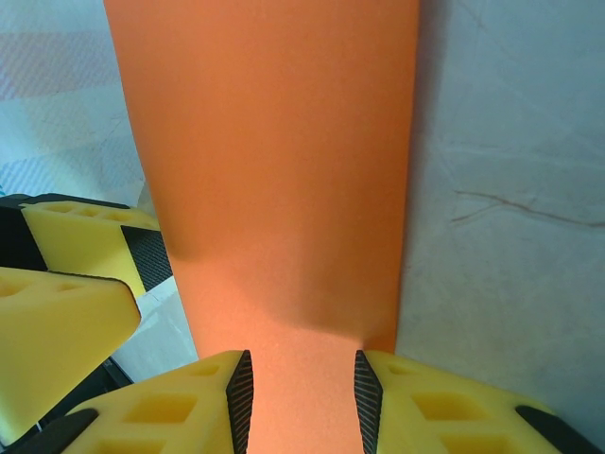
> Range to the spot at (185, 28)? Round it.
9 centimetres
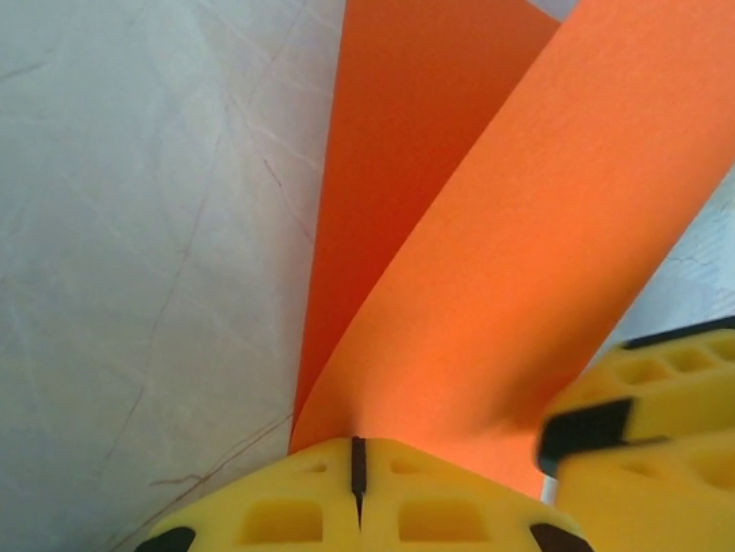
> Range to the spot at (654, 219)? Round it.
12 centimetres
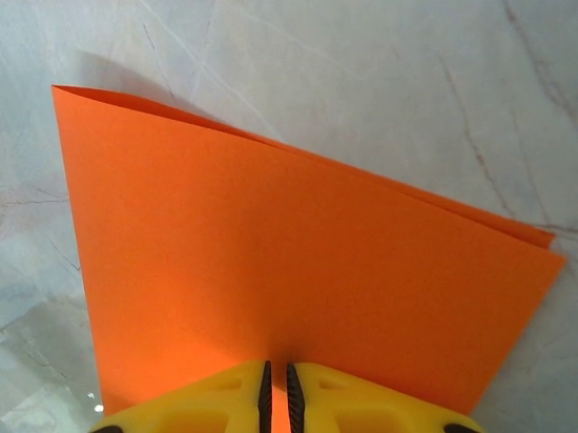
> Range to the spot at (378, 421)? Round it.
7 centimetres
